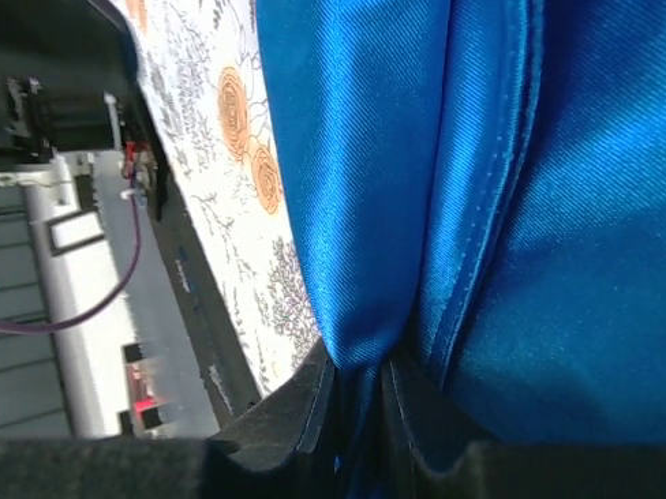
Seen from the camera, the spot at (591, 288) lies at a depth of 4 in.
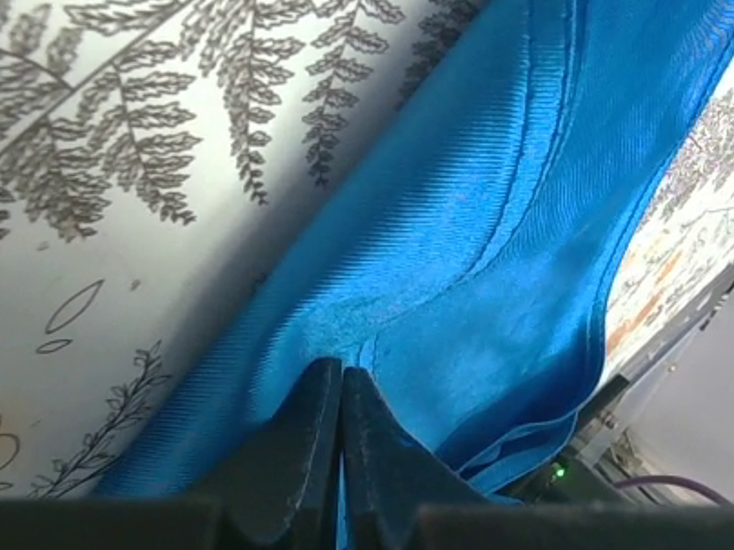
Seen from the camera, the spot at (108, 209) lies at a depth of 3 in.
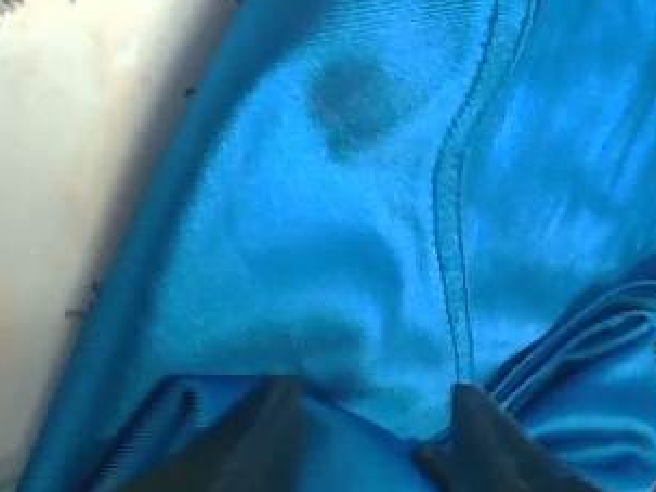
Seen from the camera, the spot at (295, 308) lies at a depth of 6 in.
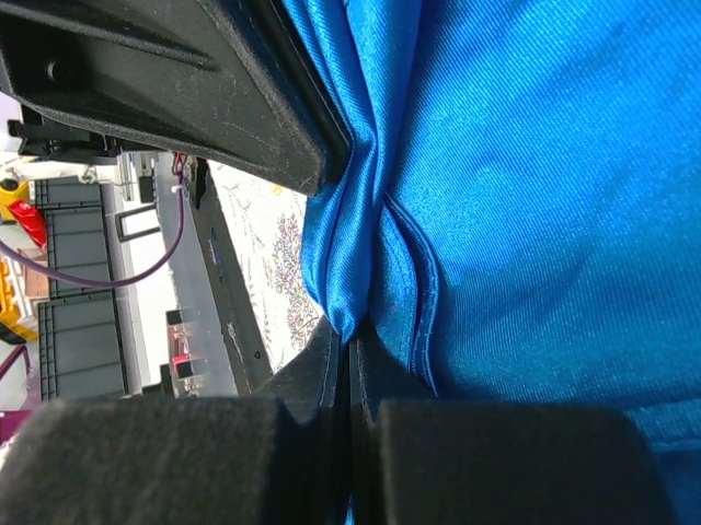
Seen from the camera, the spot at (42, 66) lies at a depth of 4 in.
